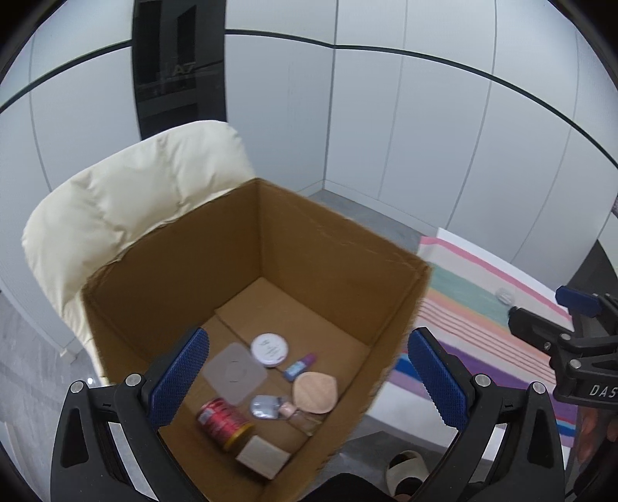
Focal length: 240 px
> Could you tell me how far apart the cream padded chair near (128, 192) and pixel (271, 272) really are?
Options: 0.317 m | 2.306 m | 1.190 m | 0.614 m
0.317 m
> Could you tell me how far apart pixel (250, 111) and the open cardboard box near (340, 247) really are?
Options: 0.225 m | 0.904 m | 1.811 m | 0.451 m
0.904 m
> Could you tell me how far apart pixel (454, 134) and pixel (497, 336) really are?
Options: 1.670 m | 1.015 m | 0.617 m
1.015 m
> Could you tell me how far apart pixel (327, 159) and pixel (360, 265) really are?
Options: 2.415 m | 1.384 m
1.384 m
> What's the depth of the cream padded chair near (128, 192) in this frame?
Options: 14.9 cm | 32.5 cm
32.5 cm
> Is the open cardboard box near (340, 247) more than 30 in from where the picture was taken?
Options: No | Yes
No
